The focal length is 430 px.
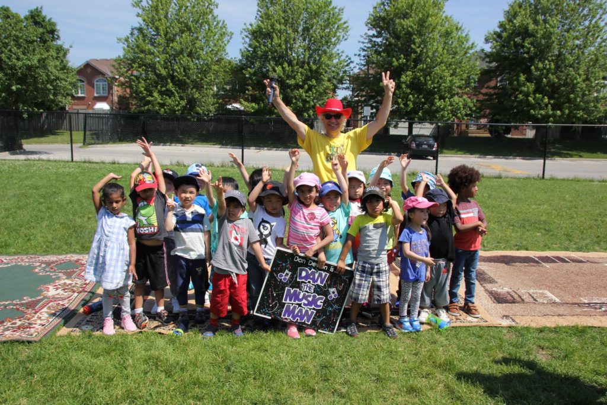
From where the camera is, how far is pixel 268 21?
28297 millimetres

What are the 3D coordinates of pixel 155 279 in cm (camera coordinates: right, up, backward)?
(-143, -74, -417)

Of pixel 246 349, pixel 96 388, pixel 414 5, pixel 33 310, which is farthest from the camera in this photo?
pixel 414 5

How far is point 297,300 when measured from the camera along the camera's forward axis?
404cm

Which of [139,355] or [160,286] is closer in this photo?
[139,355]

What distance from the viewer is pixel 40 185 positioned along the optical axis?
980 centimetres

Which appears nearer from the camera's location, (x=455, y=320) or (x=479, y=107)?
(x=455, y=320)

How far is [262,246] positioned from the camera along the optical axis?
412cm

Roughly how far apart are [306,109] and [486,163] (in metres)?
12.9

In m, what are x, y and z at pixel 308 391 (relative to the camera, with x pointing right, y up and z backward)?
(0.04, -1.35, -3.08)

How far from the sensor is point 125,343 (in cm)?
368

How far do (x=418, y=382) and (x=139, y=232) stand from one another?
2.77m

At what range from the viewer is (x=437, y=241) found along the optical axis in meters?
4.19

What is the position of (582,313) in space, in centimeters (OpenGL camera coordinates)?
(287, -114, -443)

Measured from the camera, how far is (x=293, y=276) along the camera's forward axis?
4023mm

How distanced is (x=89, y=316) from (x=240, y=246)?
176cm

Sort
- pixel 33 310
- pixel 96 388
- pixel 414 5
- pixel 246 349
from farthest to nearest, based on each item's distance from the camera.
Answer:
pixel 414 5, pixel 33 310, pixel 246 349, pixel 96 388

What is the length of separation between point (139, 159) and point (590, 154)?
22.8 metres

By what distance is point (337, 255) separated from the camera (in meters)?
4.14

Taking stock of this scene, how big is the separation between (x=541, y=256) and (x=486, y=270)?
1208 mm

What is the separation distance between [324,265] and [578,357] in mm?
2238

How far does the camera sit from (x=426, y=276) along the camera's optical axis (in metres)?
4.11
